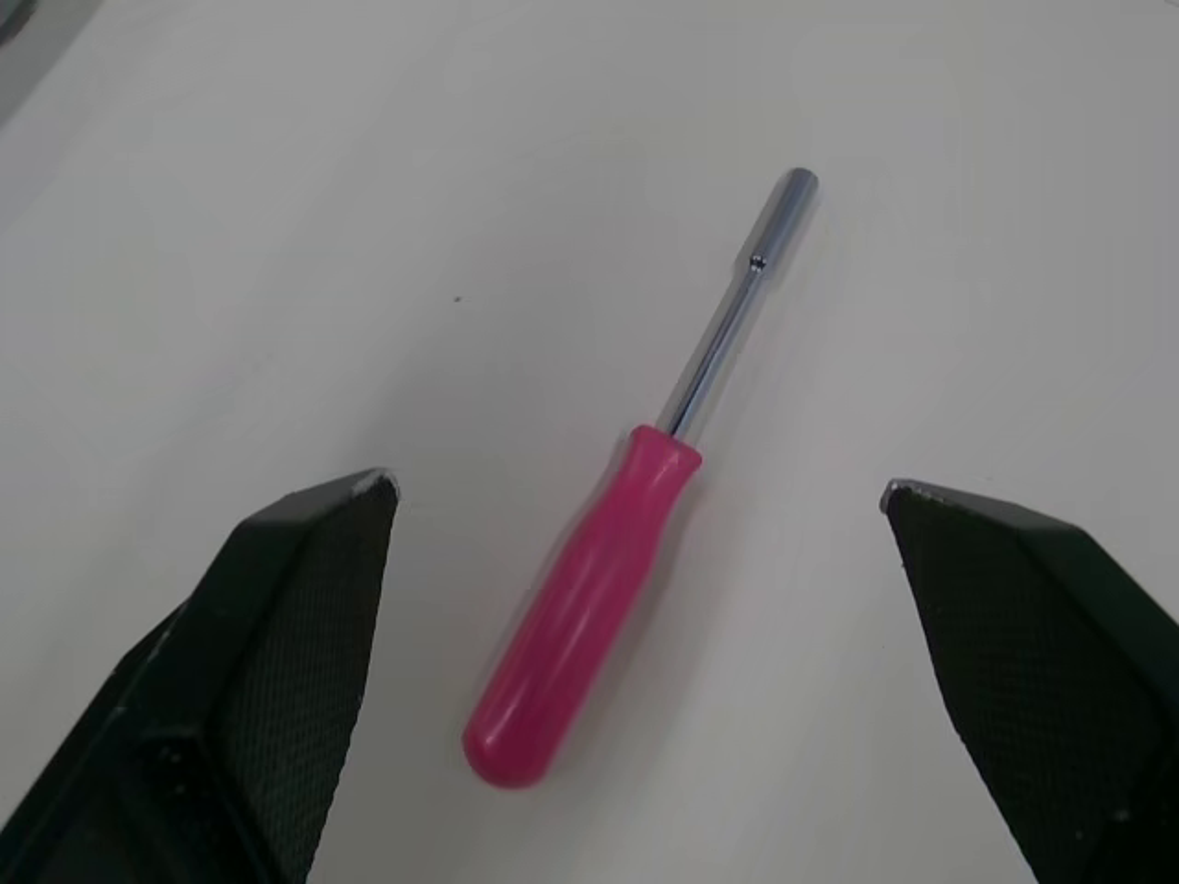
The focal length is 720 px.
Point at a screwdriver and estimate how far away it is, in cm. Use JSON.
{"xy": [538, 689], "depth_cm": 15.4}
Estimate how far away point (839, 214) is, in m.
0.197
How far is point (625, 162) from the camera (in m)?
0.195
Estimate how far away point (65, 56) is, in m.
0.184
